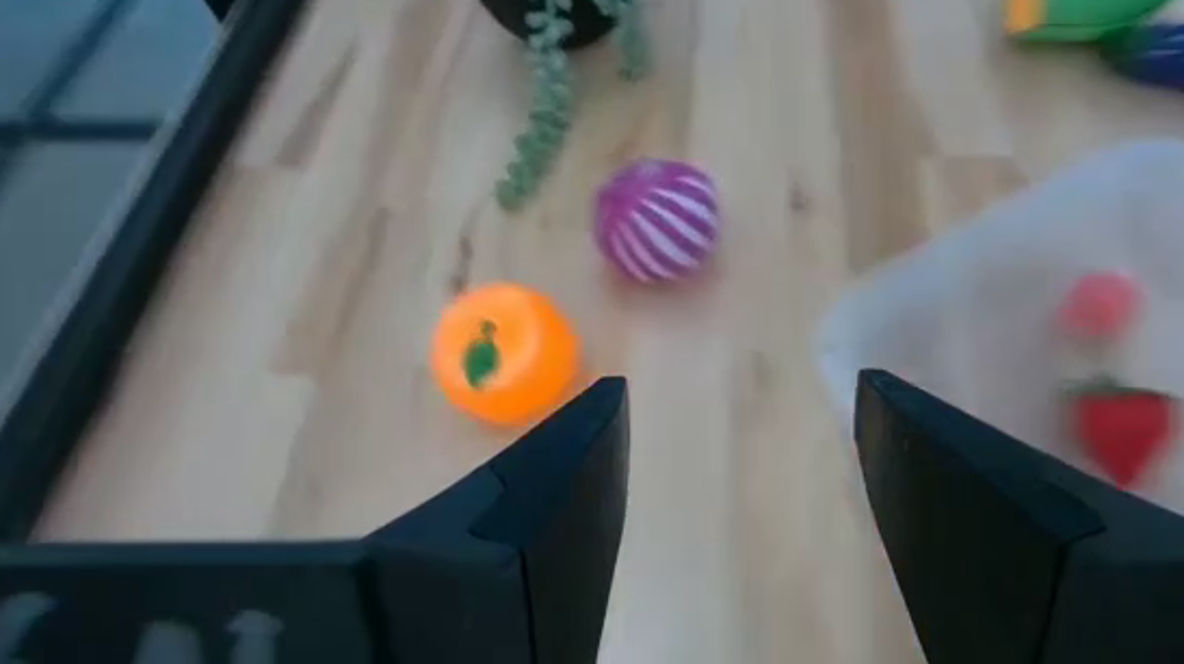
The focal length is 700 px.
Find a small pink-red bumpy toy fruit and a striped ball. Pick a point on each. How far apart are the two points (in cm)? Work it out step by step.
Small pink-red bumpy toy fruit: at (1096, 314), depth ≈ 27.0 cm
Striped ball: at (654, 206), depth ≈ 27.8 cm
Difference in the image plane ≈ 17.6 cm
Depth difference = 27.8 − 27.0 = 0.8 cm
Straight-line distance = √(difference in the image plane² + depth difference²) = √(17.6² + 0.8²) = 17.6 cm
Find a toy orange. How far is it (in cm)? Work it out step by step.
Pixel: (505, 342)
Opposite edges: (474, 414), (535, 292)
Size in pixels = √((535 − 474)² + (414 − 292)²) = 136 px
Physical size ≈ 4.9 cm
Distance from the camera = focal length × physical size ÷ size in pixels = 700 × 4.9 ÷ 136 = 25.2 cm
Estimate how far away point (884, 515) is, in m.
0.093
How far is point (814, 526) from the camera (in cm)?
25.2
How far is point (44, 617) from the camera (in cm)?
3.6
